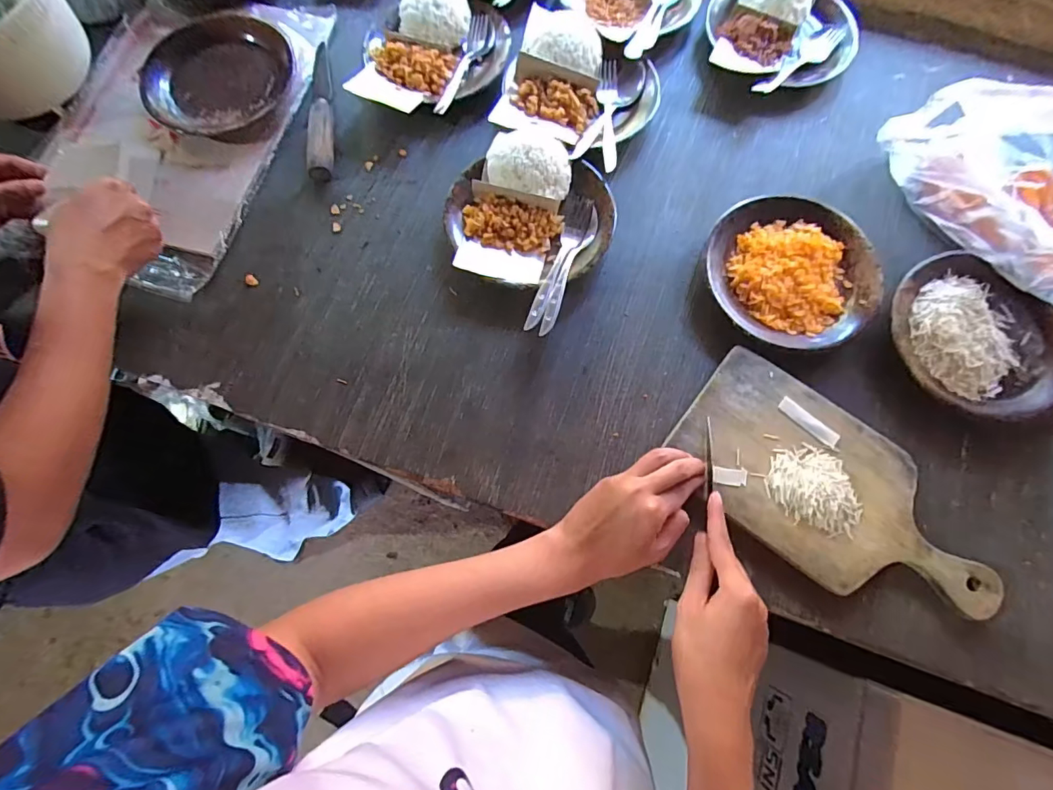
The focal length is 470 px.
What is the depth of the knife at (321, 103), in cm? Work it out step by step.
Edges: (320, 43), (320, 182)
Physical size across the line of sight: about 17.4 cm
Size in pixels = 182 - 43 = 139 px
Distance = focal length * physical size / size in pixels = 470 * 17.4 / 139 = 58.8 cm
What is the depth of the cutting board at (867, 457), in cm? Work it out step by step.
Edges: (700, 390), (996, 613)
Physical size across the line of sight: about 36.0 cm
Size in pixels = sqrt((996 - 700)^2 + (613 - 390)^2) = 371 px
Distance = focal length * physical size / size in pixels = 470 * 36.0 / 371 = 45.6 cm
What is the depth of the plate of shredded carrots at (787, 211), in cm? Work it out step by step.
Edges: (705, 270), (882, 270)
Physical size across the line of sight: about 19.7 cm
Size in pixels = 882 - 705 = 177 px
Distance = focal length * physical size / size in pixels = 470 * 19.7 / 177 = 52.3 cm
